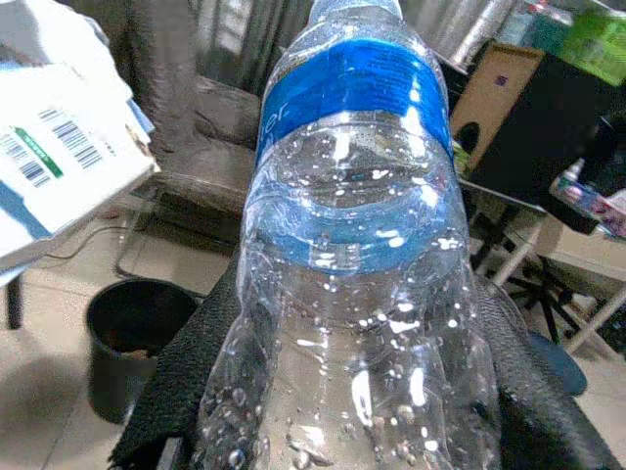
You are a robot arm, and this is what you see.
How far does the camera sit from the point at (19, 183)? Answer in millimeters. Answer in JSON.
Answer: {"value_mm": 147}
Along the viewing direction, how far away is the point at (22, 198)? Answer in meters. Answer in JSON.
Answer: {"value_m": 0.147}
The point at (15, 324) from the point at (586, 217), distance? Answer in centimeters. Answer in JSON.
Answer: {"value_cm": 148.3}
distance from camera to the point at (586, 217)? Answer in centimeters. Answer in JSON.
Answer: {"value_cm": 104.1}
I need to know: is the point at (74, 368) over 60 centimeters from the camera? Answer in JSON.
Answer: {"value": true}
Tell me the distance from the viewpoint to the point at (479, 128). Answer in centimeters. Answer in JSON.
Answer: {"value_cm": 107.5}
